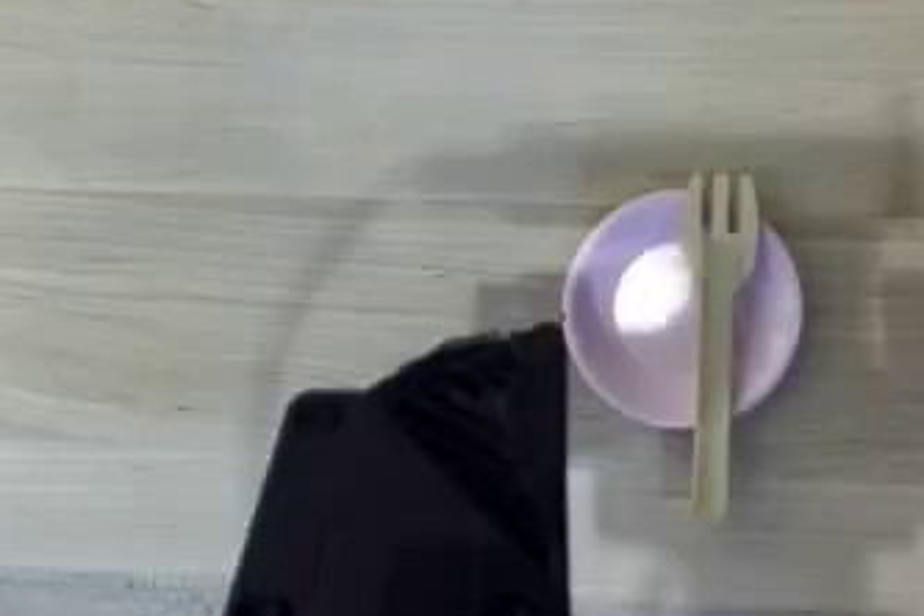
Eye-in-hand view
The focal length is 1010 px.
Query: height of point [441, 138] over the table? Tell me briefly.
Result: Point [441, 138] is 0.0 in above the table.
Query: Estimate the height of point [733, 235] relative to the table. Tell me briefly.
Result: Relative to the table, the height of point [733, 235] is 0.7 in.
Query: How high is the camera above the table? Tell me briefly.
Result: The camera is 13.8 in above the table.
